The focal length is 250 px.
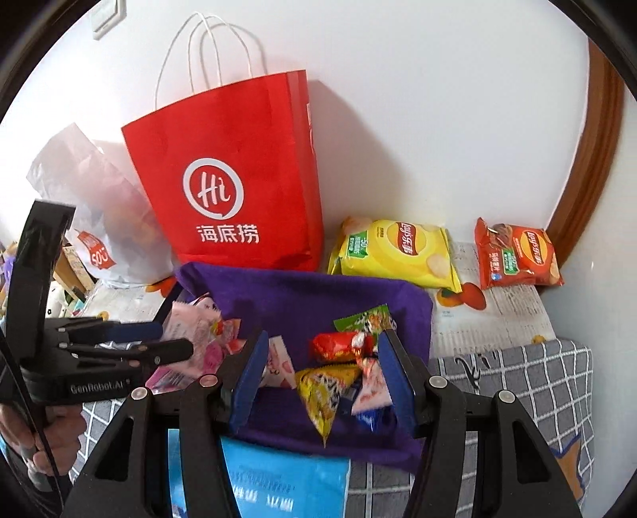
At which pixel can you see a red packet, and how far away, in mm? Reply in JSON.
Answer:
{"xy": [339, 347], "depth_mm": 227}

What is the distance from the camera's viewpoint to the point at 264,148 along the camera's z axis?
0.698ft

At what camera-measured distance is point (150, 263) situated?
337 millimetres

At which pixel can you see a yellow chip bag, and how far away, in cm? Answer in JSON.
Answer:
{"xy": [394, 251], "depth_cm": 32.6}

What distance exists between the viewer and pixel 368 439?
0.628 ft

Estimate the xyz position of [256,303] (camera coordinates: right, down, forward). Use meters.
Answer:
(-0.092, 0.044, 0.325)

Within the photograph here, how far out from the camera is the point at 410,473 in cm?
16.7

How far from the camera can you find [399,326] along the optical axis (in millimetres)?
268

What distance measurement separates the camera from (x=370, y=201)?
369 mm

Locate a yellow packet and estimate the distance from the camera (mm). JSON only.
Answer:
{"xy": [323, 391], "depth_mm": 180}

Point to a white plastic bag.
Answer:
(92, 207)

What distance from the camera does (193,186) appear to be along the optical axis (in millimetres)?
253

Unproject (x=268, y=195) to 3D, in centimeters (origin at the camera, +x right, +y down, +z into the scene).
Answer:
(-6.1, -8.2, 25.3)

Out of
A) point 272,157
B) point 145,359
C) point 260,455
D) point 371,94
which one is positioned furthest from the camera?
point 371,94

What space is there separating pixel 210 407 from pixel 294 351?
0.21m

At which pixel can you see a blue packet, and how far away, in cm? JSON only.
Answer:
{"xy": [279, 478], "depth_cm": 13.4}

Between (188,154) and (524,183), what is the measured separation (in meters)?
0.50

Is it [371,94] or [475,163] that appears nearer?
[371,94]

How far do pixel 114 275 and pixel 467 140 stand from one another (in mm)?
622

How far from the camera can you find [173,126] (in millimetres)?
194

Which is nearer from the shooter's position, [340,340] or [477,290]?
[340,340]

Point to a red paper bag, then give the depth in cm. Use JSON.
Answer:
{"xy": [239, 191], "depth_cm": 25.4}

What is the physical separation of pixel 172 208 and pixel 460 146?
41.2cm
